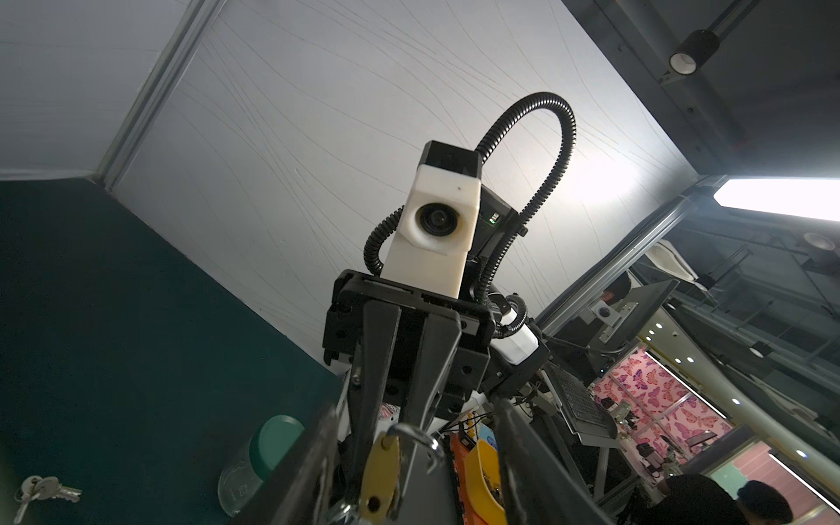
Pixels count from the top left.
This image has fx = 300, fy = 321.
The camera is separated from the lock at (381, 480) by 4.1 inches.
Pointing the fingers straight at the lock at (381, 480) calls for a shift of 0.4 inches left and 1.0 inches down.
